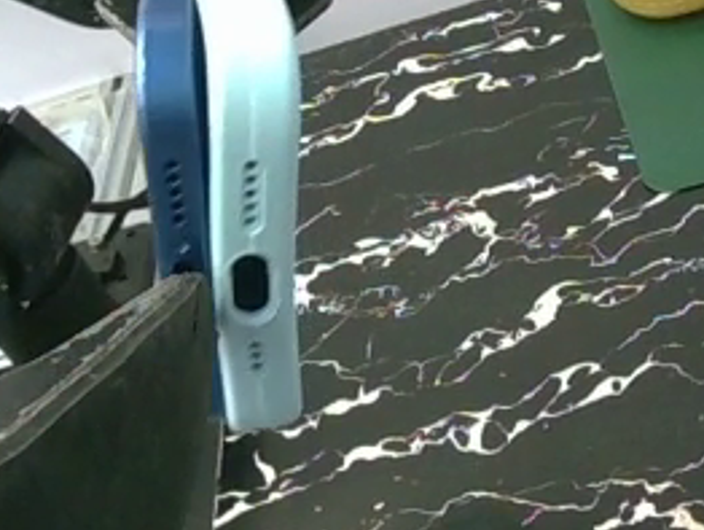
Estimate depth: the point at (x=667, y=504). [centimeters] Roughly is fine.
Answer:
Roughly 44 cm.
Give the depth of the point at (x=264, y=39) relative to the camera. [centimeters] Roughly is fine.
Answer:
Roughly 14 cm.
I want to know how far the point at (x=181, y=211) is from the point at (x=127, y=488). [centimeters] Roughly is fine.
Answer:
Roughly 4 cm.
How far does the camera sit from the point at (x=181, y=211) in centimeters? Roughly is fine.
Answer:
Roughly 15 cm.
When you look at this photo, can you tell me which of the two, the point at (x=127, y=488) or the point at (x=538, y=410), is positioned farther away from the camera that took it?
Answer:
The point at (x=538, y=410).
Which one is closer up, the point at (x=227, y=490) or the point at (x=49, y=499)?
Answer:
The point at (x=49, y=499).
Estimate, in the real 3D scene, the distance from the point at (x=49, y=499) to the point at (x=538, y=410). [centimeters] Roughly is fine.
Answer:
Roughly 42 cm.
